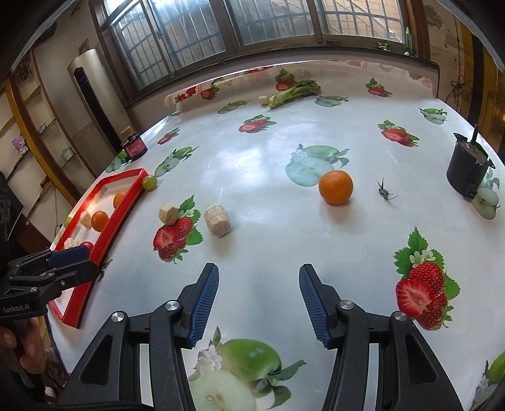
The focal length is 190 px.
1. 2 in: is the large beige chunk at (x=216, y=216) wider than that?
no
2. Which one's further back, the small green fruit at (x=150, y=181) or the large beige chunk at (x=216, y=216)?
Of the small green fruit at (x=150, y=181) and the large beige chunk at (x=216, y=216), the one farther from the camera is the small green fruit.
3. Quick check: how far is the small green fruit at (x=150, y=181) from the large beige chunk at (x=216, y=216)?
The distance from the small green fruit at (x=150, y=181) to the large beige chunk at (x=216, y=216) is 7 in.
